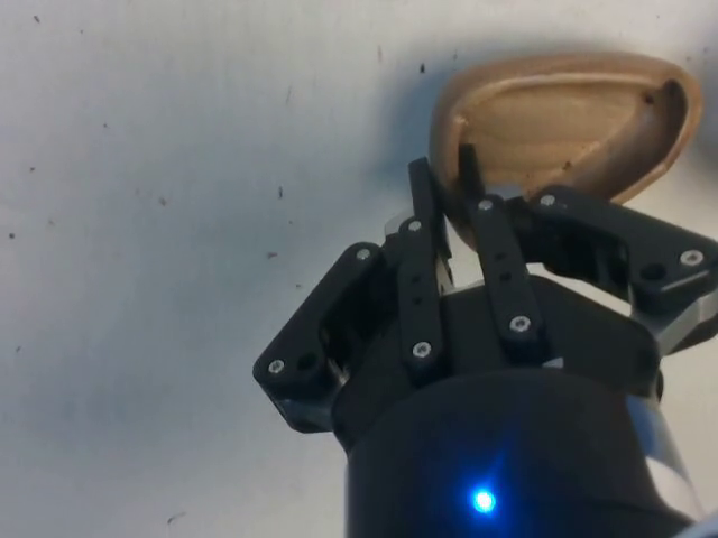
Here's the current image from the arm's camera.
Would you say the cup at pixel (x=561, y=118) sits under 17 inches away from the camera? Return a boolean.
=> True
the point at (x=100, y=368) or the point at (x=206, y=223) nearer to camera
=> The point at (x=206, y=223)
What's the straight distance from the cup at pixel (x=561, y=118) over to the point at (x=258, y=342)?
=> 7.2 inches
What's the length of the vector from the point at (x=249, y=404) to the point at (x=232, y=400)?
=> 0.4 inches
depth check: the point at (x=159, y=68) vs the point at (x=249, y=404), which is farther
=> The point at (x=249, y=404)
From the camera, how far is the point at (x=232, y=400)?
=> 14.5 inches
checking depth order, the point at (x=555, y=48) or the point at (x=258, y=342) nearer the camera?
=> The point at (x=555, y=48)
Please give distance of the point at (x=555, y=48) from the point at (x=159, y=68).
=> 5.8 inches
